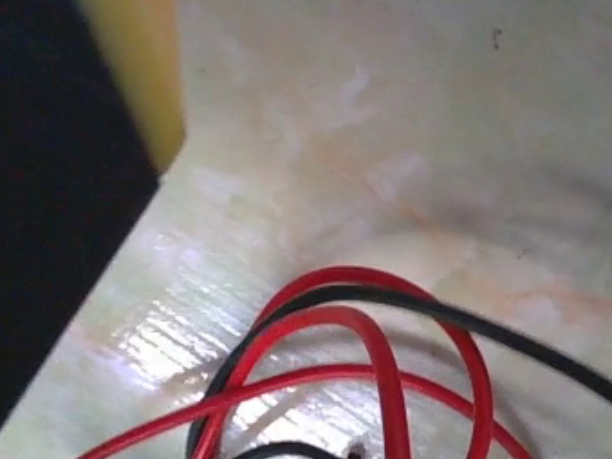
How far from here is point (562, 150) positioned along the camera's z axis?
0.134m

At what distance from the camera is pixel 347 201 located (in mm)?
146

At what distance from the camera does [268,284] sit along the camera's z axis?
0.152 metres

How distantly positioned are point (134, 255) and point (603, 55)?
105mm

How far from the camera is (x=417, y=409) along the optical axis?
0.150 m

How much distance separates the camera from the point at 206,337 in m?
0.157

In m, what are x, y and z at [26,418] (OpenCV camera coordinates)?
(-0.066, 0.045, 0.171)

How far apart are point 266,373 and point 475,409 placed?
0.047 m

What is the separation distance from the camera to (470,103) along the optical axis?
0.137m

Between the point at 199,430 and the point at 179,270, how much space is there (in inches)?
1.44

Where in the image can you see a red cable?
(387, 385)

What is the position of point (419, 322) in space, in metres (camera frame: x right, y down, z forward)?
(0.024, 0.020, 0.146)

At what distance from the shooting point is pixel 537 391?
14.3 cm

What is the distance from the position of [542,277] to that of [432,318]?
25 millimetres

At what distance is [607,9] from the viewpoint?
12.9 centimetres

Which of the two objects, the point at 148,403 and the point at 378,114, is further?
the point at 148,403

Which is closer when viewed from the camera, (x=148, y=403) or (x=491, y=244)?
(x=491, y=244)
